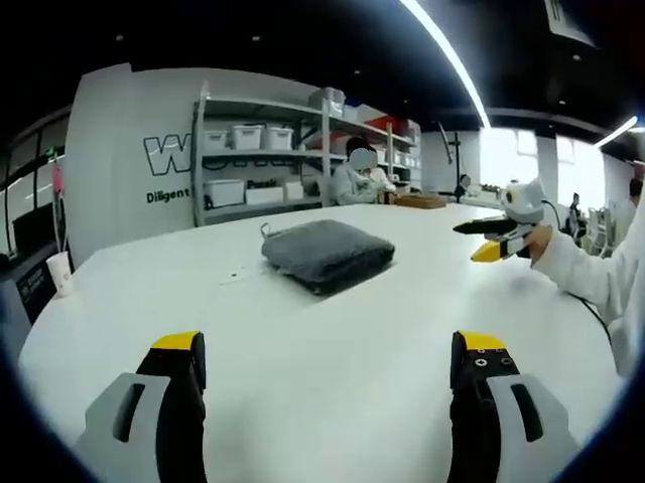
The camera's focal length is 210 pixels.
Query: Is the white table at pixel [323, 342] out past 9 centimetres from the camera?
Result: yes
Query: I'm trying to figure out if the point at [185, 195] or the point at [388, 164] is closer to the camera. Which?
Result: point at [185, 195]
Query: So how far away from us is the point at [341, 272] in this picture? Report lengths in centimetres. Leave out the unit.
Result: 29.4
